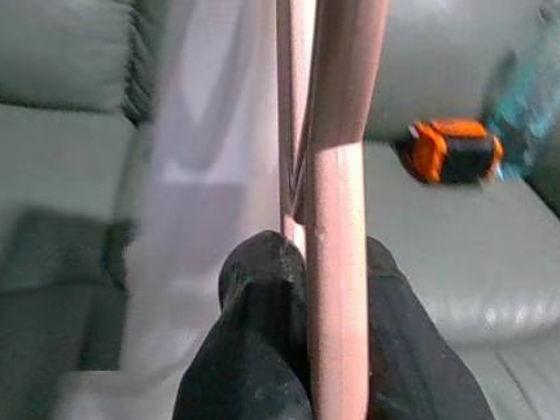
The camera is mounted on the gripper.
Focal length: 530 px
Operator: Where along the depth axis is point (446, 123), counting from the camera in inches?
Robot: The depth at point (446, 123) is 28.3in.
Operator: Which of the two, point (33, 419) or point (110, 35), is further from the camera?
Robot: Of point (33, 419) and point (110, 35), the more distant from the viewpoint is point (110, 35).
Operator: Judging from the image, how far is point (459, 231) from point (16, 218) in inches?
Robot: A straight line from point (459, 231) to point (16, 218) would be 19.5in long.
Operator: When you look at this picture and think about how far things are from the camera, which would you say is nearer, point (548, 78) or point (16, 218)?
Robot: Point (548, 78) and point (16, 218) differ in depth, and the closer of them is point (16, 218).
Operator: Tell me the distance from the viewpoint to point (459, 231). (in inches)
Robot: From where the picture was taken, point (459, 231) is about 25.4in away.
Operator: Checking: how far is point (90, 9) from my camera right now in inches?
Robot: The range from the camera to point (90, 9) is 24.6in.
